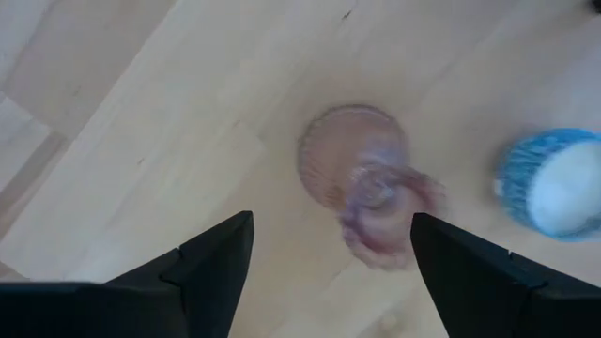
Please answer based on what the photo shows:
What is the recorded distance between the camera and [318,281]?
22.3 cm

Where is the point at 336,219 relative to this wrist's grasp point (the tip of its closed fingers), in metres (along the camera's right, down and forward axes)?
(0.013, 0.013, 0.099)

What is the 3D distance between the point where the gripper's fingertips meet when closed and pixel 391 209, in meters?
0.027

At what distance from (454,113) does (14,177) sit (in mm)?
288

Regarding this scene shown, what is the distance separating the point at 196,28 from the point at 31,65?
0.334 ft

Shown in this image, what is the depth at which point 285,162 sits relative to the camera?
0.648 feet

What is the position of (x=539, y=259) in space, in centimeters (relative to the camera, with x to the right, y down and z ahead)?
(17.3, 6.4, 22.0)

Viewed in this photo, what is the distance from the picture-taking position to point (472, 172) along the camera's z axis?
0.201 meters

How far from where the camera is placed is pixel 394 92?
185mm

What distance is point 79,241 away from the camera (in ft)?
0.694

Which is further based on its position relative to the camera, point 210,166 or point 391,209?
point 210,166

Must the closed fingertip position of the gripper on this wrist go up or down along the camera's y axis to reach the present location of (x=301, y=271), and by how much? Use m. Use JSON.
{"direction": "down", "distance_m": 0.053}

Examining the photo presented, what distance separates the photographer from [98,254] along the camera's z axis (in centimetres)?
21.5

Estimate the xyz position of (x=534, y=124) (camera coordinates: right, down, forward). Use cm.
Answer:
(14.8, -3.0, 19.2)

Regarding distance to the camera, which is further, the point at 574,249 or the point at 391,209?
the point at 574,249

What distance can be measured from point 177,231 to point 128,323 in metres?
0.179

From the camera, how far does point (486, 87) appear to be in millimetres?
185

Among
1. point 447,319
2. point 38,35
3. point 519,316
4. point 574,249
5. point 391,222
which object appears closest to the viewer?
point 519,316

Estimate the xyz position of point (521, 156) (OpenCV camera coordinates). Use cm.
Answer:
(13.1, -0.9, 18.0)

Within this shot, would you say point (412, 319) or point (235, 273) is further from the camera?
point (412, 319)

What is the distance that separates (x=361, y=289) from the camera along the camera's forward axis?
0.740 feet

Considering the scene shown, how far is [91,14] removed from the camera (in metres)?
0.171

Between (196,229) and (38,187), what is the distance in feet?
0.352

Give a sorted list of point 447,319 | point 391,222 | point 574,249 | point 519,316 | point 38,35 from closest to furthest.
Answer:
point 519,316
point 447,319
point 391,222
point 38,35
point 574,249

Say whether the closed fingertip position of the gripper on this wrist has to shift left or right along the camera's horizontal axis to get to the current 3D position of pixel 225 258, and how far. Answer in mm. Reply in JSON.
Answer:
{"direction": "left", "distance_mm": 30}

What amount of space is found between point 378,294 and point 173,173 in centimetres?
17.1

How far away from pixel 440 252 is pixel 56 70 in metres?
0.224
